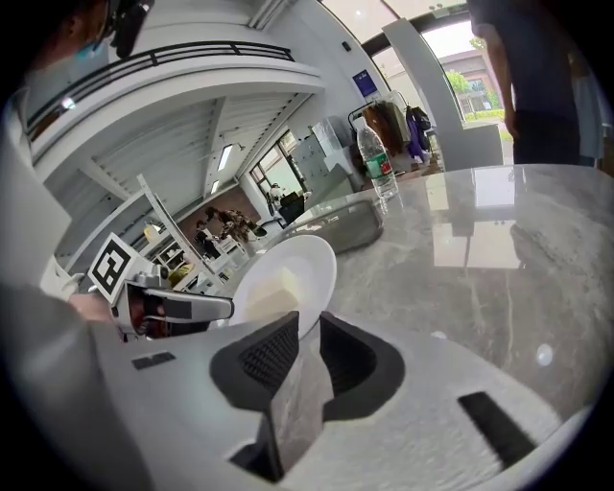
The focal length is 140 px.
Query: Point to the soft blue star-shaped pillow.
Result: no soft blue star-shaped pillow visible
Query: What's the length of the vector from the surface at (288, 152) to the surface at (228, 262) in m? Round it. Leave out the unit.
Result: 3.7
Query: Checking: how far is the surface at (261, 206) from my camera right now in m? Round it. Leave out the unit.
Result: 5.2
